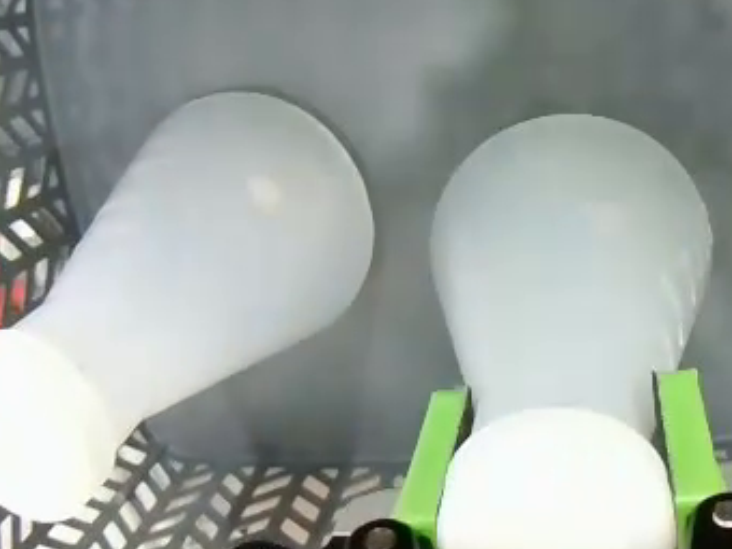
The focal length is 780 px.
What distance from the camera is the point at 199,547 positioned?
0.262 meters

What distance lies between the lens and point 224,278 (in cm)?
18.9

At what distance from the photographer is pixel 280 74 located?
241 mm

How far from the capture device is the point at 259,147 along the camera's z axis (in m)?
0.219

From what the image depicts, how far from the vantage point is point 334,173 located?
23.2 cm

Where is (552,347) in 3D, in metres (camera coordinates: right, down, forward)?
(0.035, 0.014, 0.144)

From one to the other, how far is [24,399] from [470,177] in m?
0.139

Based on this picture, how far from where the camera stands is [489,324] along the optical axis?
16.2 centimetres

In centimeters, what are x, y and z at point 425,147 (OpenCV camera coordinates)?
(1.8, -3.9, 23.6)

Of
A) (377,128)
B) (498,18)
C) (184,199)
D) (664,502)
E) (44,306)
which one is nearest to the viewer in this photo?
(664,502)

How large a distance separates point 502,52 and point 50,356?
0.493ft

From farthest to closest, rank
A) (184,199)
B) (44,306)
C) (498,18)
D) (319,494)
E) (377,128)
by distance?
(319,494) → (377,128) → (498,18) → (184,199) → (44,306)

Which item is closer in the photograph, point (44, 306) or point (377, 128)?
point (44, 306)

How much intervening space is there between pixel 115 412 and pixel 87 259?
0.136 feet

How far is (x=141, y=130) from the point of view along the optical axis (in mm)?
263

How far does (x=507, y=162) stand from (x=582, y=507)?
12.2 centimetres

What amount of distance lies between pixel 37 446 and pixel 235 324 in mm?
66

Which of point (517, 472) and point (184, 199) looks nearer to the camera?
point (517, 472)

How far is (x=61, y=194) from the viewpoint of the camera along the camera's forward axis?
27.8cm

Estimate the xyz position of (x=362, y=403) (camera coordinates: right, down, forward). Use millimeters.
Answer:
(-2, 46, 280)

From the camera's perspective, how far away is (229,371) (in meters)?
0.202

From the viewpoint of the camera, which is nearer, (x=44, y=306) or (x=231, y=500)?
(x=44, y=306)

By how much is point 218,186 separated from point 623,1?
0.124m
